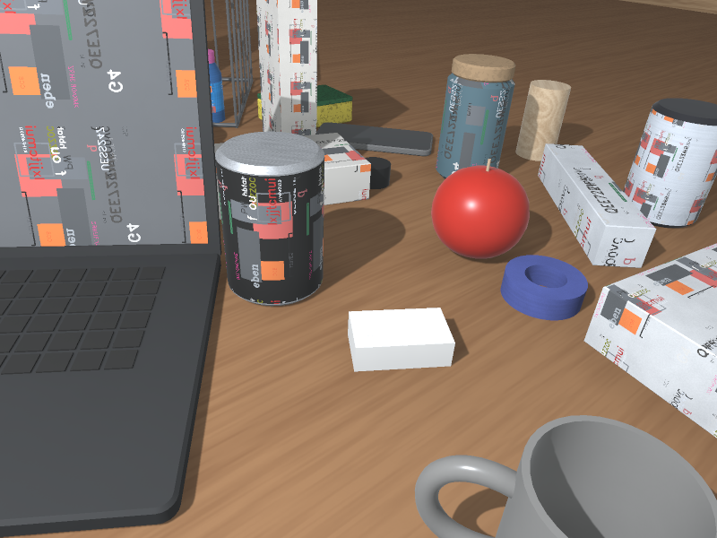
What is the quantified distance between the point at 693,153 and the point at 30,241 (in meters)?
0.568

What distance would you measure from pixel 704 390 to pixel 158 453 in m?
0.306

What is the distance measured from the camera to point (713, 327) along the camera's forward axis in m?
0.325

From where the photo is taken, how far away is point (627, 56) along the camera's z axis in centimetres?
128.0

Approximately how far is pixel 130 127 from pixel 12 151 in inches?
3.35

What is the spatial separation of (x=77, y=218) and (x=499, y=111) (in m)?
0.406

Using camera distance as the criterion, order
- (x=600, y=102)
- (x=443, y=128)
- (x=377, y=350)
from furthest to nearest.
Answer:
(x=600, y=102) → (x=443, y=128) → (x=377, y=350)

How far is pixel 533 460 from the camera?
0.710 ft

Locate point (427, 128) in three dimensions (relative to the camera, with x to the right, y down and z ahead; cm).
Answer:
(9.8, -19.7, 76.1)

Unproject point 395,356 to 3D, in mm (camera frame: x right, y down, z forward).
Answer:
(24, 56, 345)

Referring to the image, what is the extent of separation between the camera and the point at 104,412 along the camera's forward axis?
11.61 inches

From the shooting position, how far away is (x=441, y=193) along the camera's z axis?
44.8cm

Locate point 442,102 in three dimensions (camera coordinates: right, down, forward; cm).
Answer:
(13.5, -26.9, 87.5)

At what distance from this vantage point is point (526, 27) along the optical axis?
1572 millimetres

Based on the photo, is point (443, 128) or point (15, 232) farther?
point (443, 128)

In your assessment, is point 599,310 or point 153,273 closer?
point 599,310

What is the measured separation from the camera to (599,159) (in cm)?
69.2

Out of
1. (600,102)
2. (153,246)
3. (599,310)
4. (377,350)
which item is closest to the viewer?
(377,350)

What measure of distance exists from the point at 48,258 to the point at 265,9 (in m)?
0.337

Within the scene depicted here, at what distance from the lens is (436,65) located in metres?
1.102

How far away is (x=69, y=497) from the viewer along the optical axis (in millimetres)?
252

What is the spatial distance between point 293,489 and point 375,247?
0.816ft
